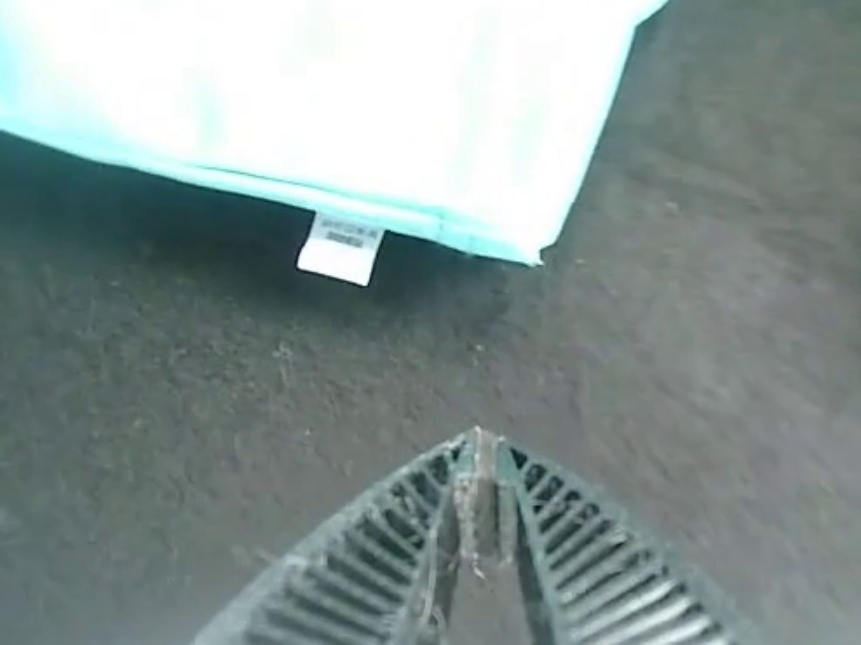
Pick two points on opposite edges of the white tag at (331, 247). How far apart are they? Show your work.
Real span ≈ 1.6 cm
Edges: (305, 240), (375, 259)
Span in the image = √((375 - 305)² + (259 - 240)²) = 73 px
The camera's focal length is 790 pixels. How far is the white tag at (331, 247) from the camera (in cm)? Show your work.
Depth = focal length · real span / span in the image = 790 · 1.6 / 73 = 17.3 cm
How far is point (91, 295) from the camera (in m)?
0.169
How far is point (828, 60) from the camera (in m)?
0.184
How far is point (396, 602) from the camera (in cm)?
9.3
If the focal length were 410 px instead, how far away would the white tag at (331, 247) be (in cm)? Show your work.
Depth = focal length · real span / span in the image = 410 · 1.6 / 73 = 9.0 cm
